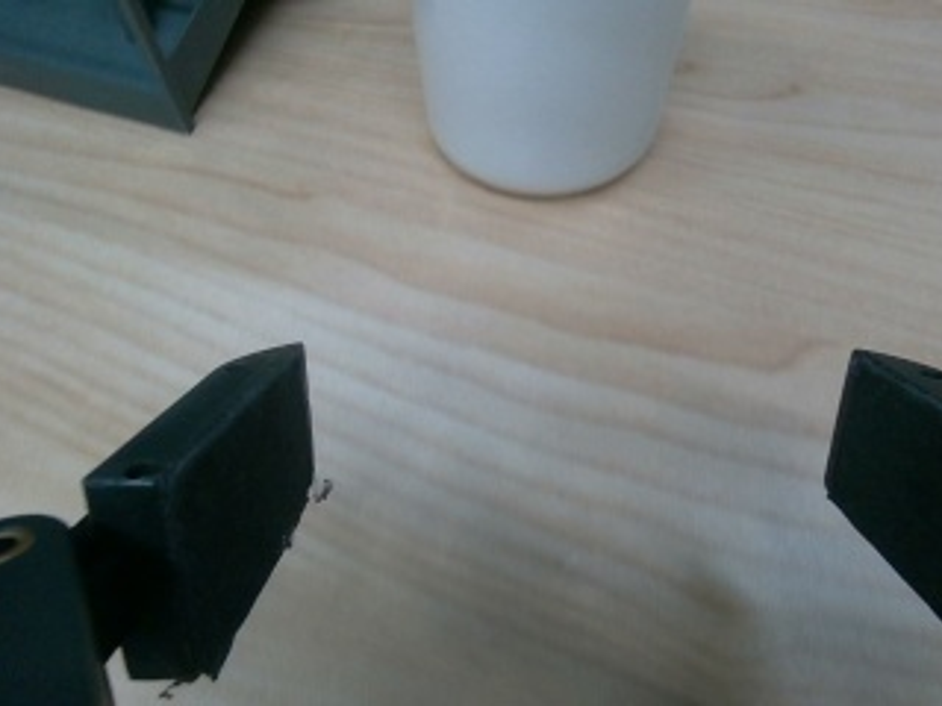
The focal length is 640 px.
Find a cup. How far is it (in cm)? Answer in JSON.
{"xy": [551, 89], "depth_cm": 14.1}
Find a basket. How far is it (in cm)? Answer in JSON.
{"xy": [104, 48], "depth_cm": 18.5}
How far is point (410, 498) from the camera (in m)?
0.128
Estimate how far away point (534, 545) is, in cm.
12.3
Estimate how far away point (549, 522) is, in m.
0.125
